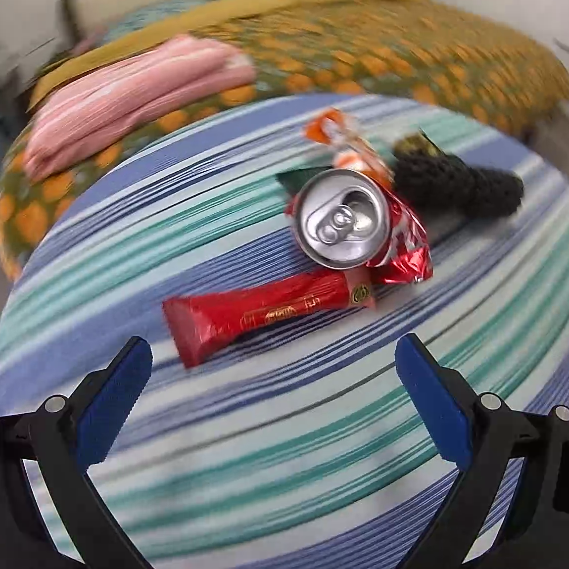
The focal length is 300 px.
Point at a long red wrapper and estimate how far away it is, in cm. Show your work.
Location: (205, 324)
Edges: (172, 335), (367, 269)
Size in pixels = sqrt((367 - 172)**2 + (335 - 269)**2) = 206 px
Physical size ~ 12.1 cm
Distance from the camera = focal length * physical size / size in pixels = 300 * 12.1 / 206 = 17.6 cm
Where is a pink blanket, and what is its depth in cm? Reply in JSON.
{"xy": [103, 105], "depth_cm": 31.2}
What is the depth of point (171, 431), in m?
0.147
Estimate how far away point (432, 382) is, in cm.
7.9
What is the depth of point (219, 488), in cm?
12.6
